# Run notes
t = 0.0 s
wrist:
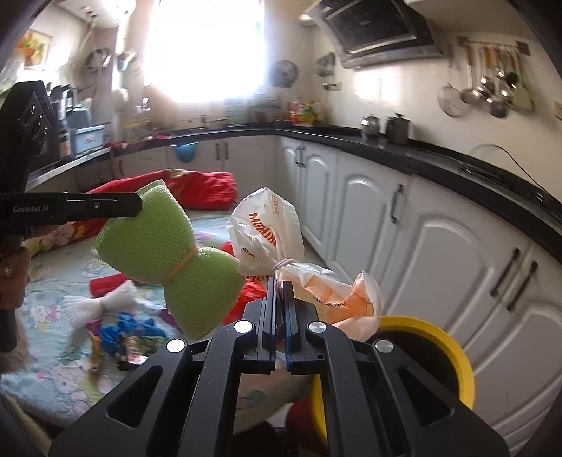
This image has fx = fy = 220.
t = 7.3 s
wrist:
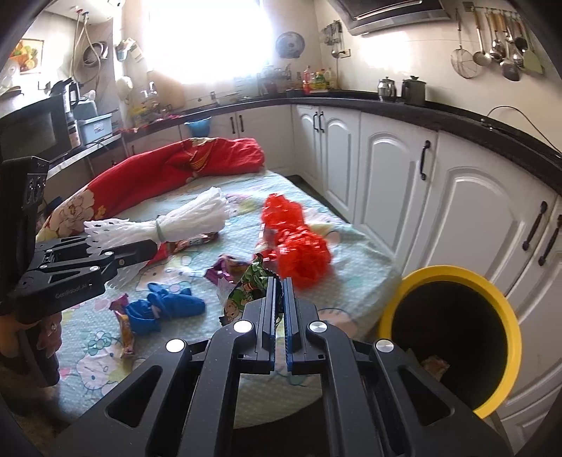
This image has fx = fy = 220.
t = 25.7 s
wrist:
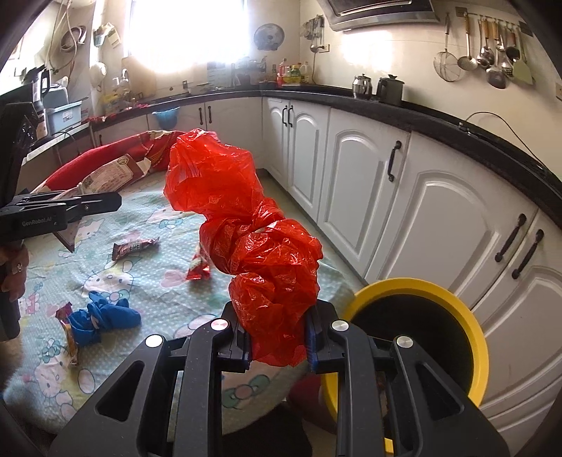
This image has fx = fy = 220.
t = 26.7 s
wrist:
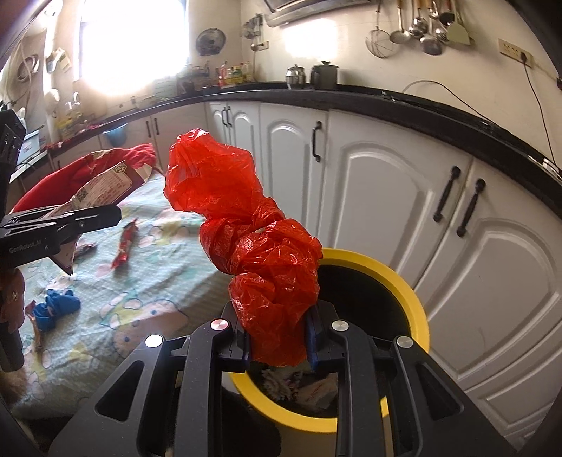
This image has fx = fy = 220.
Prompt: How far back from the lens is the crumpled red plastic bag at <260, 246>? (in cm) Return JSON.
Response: {"value_cm": 9.3}

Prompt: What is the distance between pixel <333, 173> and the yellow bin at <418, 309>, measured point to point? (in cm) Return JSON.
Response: {"value_cm": 45.0}

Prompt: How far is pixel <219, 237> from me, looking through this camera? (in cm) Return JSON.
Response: {"value_cm": 10.6}

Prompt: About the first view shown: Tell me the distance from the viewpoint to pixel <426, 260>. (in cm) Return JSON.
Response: {"value_cm": 49.7}

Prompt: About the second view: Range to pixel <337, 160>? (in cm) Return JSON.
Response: {"value_cm": 106.4}

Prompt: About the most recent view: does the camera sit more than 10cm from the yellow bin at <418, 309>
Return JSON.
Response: {"value": true}

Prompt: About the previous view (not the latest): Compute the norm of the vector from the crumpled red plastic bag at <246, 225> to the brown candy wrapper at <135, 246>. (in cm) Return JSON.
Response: {"value_cm": 24.8}

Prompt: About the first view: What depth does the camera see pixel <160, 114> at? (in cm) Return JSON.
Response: {"value_cm": 153.2}

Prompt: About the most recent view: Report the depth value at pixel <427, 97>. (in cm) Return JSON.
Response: {"value_cm": 62.1}

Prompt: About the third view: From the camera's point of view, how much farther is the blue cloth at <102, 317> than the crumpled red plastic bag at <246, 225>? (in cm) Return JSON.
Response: {"value_cm": 5.4}

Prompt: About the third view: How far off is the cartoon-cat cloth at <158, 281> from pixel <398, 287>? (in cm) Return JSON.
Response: {"value_cm": 34.2}

